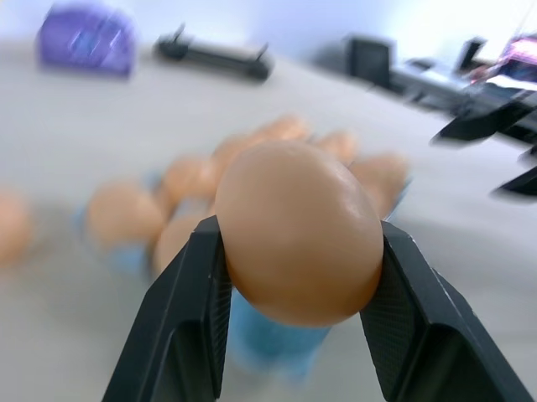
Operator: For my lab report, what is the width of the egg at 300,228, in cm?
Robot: 3.7
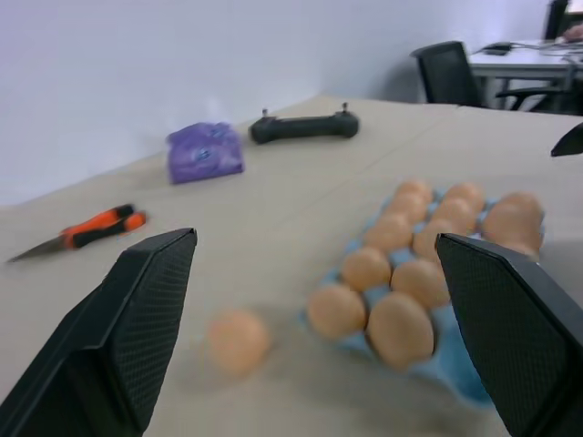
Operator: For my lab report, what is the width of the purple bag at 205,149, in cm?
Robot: 11.2
